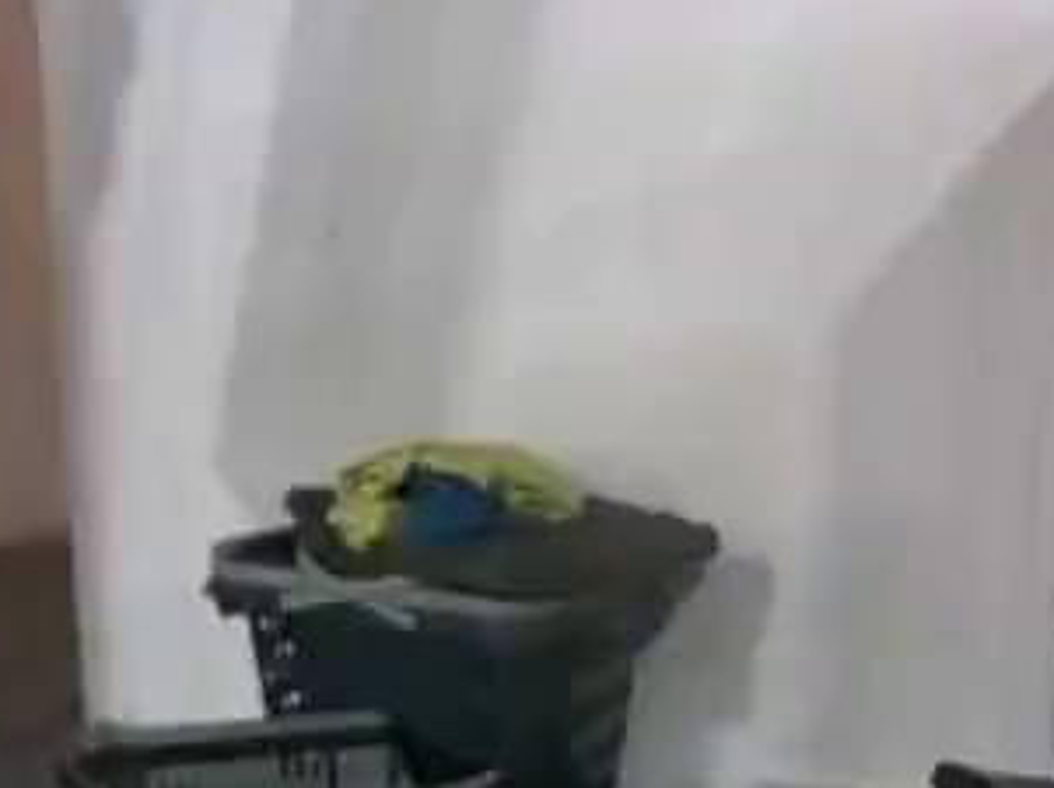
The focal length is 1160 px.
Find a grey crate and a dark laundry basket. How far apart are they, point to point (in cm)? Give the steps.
Grey crate: at (274, 765), depth ≈ 117.0 cm
Dark laundry basket: at (477, 635), depth ≈ 110.5 cm
Gap across the image ≈ 25.9 cm
Depth gap = 117.0 − 110.5 = 6.5 cm
Total distance = √(gap across the image² + depth gap²) = √(25.9² + 6.5²) = 26.7 cm
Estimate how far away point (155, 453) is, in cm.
166.9
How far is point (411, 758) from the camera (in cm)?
121.8
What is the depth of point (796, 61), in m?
1.259
